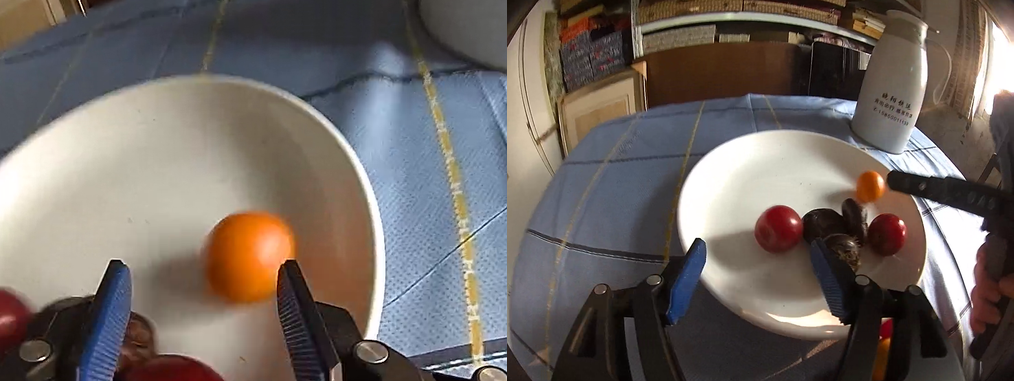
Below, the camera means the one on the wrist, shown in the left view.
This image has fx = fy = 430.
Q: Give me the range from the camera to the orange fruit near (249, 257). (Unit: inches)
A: 6.1
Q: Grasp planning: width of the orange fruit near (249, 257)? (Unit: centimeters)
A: 3.5
